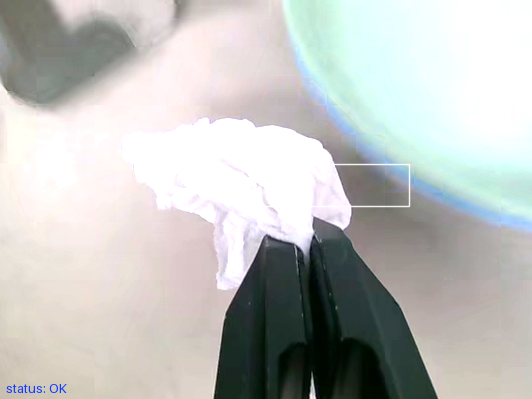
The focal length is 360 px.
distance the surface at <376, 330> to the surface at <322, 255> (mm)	18
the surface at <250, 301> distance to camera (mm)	67
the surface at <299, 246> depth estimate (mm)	77
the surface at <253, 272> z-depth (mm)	73
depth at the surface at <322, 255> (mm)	72
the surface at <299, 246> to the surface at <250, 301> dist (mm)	17
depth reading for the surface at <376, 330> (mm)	60
